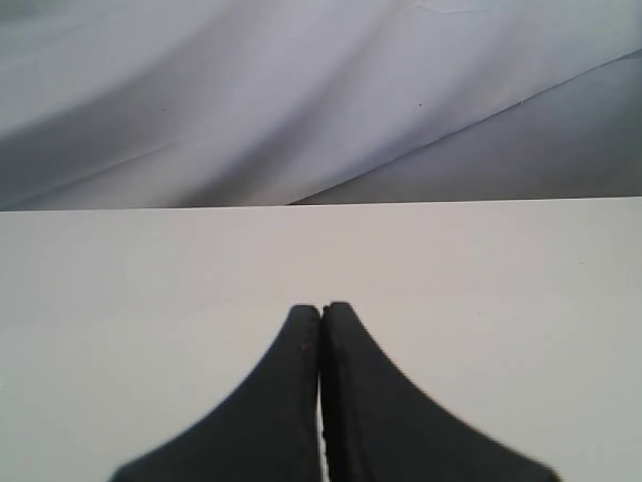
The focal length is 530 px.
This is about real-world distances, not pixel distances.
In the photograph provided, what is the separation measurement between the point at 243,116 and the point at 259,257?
41.2 cm

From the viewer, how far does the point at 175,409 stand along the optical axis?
39.4cm

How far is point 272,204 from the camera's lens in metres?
0.997

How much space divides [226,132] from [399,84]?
1.022ft

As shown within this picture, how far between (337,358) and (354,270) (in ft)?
1.524

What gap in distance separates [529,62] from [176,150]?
2.056 ft

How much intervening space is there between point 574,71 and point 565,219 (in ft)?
1.297

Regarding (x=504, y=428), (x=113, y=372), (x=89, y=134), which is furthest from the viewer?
(x=89, y=134)

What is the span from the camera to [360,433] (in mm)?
67

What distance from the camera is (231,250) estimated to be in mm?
604

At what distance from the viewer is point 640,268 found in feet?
1.776

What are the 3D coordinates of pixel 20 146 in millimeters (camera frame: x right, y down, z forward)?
(-526, -166, 932)

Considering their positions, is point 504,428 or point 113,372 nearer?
point 504,428

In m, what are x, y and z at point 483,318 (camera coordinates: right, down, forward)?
(0.143, 0.068, 0.478)

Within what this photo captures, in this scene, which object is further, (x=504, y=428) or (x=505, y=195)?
(x=505, y=195)

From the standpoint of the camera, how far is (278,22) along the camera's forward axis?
0.865 meters

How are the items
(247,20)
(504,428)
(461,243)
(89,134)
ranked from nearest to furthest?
(504,428) → (461,243) → (247,20) → (89,134)

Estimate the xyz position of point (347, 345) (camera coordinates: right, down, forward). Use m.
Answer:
(0.005, 0.019, 0.096)

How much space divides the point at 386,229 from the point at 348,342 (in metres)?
0.547

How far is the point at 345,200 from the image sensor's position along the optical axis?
1002 millimetres

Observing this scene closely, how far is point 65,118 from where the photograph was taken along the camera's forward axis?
0.914m

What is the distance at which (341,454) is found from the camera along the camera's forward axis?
0.079 meters

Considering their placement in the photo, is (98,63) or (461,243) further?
(98,63)
